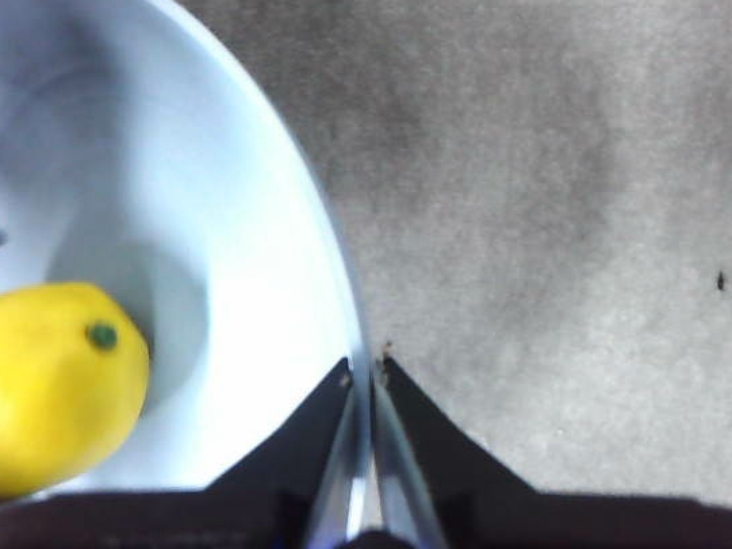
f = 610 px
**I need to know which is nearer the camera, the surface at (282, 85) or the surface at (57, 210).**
surface at (57, 210)

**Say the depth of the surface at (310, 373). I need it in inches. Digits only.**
6.0

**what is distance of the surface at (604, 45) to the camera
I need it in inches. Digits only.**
7.3

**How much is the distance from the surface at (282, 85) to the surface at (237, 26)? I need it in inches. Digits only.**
1.3

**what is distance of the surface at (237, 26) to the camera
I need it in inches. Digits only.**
9.6

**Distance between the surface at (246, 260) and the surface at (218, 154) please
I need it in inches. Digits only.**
1.1

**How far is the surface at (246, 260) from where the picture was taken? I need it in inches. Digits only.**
6.3

